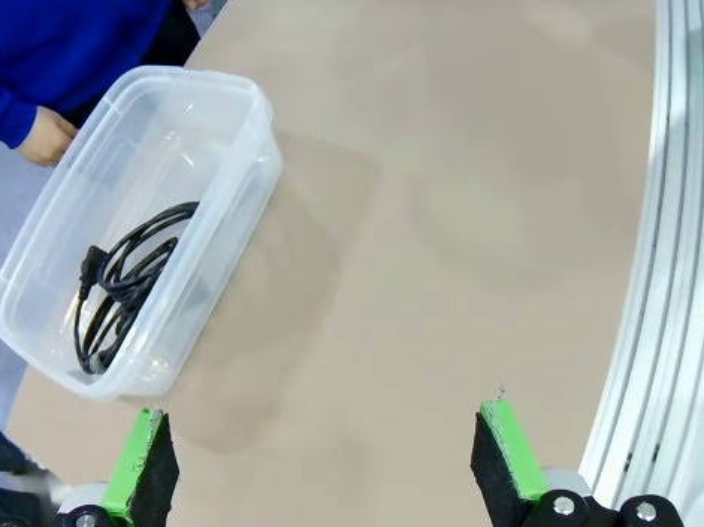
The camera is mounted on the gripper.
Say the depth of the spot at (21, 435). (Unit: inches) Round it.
21
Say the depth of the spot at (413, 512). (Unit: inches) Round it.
17
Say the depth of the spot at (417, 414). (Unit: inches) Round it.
18
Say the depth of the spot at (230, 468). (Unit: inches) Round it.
19
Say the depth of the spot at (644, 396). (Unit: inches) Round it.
21
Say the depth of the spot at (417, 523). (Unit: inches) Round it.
16
